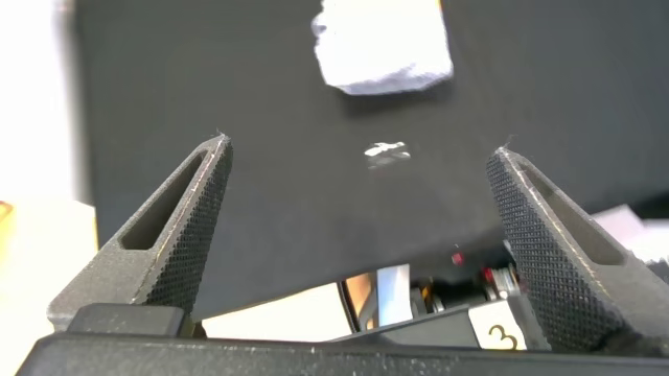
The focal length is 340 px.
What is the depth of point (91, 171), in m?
0.507
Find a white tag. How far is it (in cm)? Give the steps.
Pixel: (498, 330)
Edges: (476, 336), (515, 323)
Span in pixels = sqrt((515 - 476)**2 + (336 - 323)**2) = 41 px
True span ~ 4.7 cm
Depth = focal length * true span / span in pixels = 340 * 4.7 / 41 = 39.0 cm
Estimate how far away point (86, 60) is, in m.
0.569
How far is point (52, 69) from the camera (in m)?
0.549
